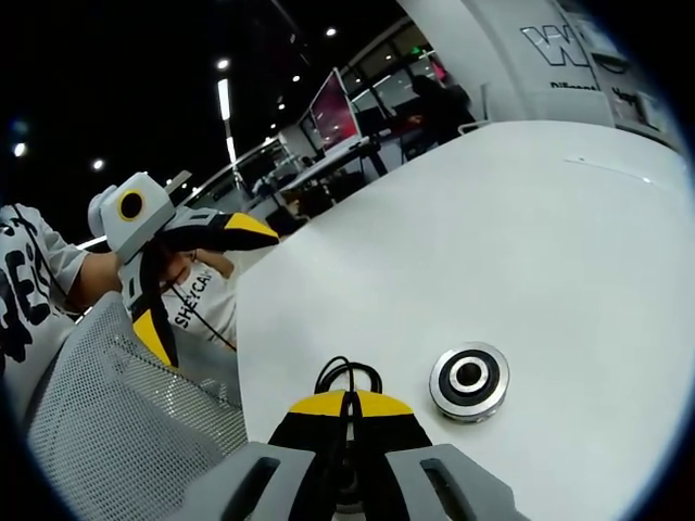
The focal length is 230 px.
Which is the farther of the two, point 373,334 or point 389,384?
point 373,334

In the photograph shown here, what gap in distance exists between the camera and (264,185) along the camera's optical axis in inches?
122.27

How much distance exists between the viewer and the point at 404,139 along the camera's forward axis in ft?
5.335

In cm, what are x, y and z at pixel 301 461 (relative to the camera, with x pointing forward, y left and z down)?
(4.5, 1.3, 4.9)

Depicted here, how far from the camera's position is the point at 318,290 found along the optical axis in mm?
262

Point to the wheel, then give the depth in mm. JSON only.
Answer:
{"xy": [469, 380], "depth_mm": 91}

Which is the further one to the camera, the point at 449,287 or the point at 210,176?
the point at 210,176

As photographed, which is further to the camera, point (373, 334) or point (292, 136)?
point (292, 136)

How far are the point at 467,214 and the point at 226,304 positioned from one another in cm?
72.4

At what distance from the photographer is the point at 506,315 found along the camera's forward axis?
0.411 ft

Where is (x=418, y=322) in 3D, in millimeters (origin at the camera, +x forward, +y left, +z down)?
(160, -49, 34)

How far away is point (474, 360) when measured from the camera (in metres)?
0.097

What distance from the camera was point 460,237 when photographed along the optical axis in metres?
0.214

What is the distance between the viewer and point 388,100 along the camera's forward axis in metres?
2.869

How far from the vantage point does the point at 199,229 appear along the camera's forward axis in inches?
6.39

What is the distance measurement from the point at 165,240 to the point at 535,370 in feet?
1.013

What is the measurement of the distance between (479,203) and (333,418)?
28.1 cm

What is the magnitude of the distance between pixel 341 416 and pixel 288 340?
15.2 cm

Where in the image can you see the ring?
[348,376]
